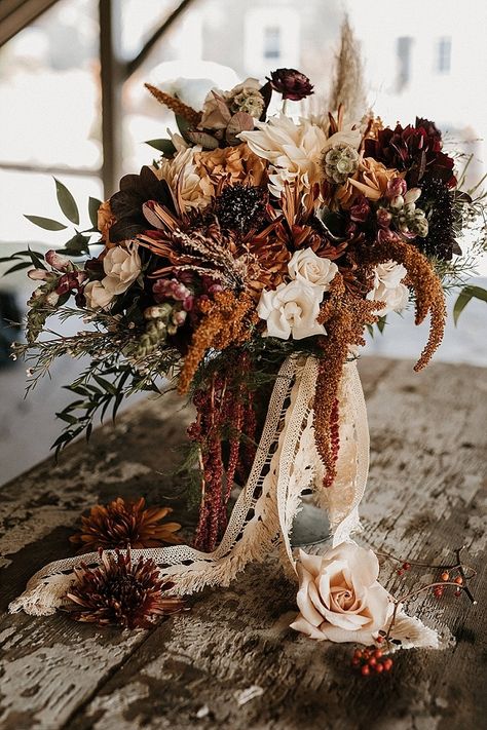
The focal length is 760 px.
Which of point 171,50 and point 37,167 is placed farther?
point 171,50

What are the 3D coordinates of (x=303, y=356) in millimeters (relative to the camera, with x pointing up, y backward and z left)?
(11, -975, -77)

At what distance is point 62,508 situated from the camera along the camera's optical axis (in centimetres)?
119

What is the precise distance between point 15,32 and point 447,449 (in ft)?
11.1

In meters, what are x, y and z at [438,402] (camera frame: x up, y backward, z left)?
(-0.09, -1.74, -0.44)

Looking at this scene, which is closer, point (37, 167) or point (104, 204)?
point (104, 204)

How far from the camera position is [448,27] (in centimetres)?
600

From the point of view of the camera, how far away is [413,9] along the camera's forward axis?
609 centimetres

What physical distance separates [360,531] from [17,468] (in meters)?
1.76

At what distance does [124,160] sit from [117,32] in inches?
28.2

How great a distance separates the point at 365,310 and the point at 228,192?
0.21 meters

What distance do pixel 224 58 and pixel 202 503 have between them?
21.3 feet

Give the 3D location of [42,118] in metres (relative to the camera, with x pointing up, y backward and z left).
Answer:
(2.09, -6.45, 1.70)

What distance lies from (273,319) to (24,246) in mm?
3994

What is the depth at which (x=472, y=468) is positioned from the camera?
4.55ft

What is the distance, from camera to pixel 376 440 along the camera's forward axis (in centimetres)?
151

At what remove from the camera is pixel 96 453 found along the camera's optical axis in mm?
1409

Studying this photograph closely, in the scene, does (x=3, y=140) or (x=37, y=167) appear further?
(x=3, y=140)

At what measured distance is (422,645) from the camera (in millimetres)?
855

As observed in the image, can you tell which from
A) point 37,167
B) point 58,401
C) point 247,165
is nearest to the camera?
point 247,165

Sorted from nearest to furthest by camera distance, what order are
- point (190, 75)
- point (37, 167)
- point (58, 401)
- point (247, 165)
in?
point (247, 165) < point (58, 401) < point (37, 167) < point (190, 75)

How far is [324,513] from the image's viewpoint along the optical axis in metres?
1.17

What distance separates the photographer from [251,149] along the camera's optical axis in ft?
3.06
